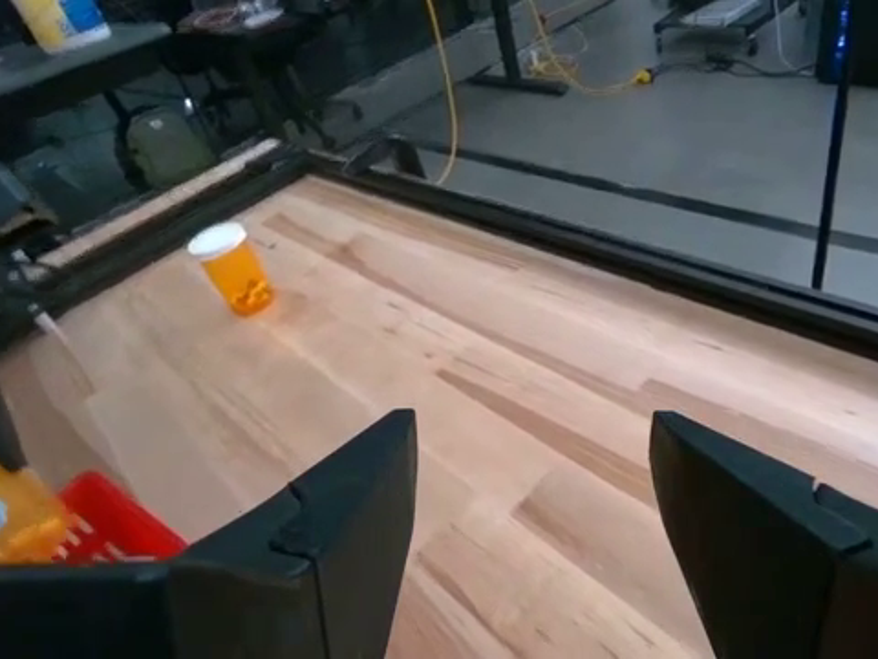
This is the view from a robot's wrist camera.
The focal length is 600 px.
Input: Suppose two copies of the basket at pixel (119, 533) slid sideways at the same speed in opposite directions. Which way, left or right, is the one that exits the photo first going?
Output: Left.
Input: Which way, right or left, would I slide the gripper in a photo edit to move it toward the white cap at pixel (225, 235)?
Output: Left.
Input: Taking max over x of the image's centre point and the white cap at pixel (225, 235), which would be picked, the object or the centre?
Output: The centre.
